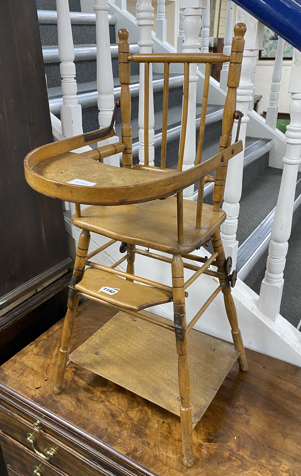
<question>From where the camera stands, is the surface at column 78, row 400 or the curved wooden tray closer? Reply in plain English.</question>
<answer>It looks like the curved wooden tray is nearer.</answer>
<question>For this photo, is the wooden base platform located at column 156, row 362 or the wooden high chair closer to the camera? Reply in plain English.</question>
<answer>the wooden high chair</answer>
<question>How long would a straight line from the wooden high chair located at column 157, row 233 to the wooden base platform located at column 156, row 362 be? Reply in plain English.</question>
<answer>About 0.35 meters, straight-line.</answer>
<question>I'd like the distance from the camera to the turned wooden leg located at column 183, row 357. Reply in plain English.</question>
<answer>Roughly 1.07 meters.</answer>
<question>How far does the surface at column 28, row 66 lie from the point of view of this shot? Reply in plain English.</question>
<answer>1.29 meters from the camera.</answer>
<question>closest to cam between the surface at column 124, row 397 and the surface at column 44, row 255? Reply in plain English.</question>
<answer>That would be the surface at column 124, row 397.</answer>
